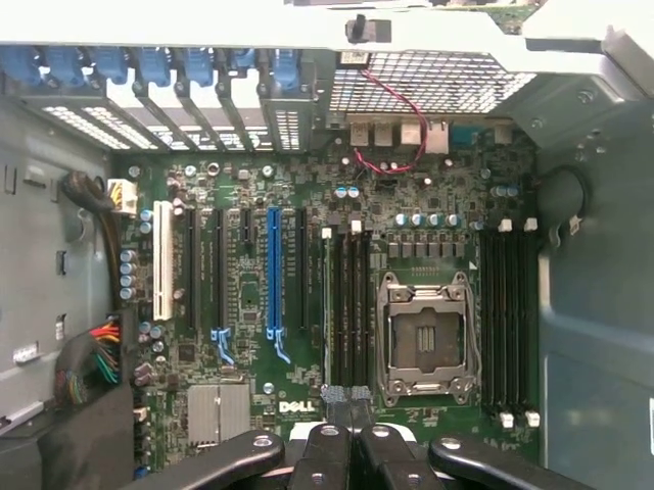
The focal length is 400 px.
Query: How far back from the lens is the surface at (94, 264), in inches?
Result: 11.2 in
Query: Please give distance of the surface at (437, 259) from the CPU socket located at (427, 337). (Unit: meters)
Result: 0.062 m
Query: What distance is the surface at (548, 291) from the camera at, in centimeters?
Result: 31.7 cm
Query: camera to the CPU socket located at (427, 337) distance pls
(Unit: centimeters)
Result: 31.5 cm
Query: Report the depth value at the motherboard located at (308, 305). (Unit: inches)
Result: 12.2 in
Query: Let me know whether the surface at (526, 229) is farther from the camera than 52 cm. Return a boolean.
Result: False
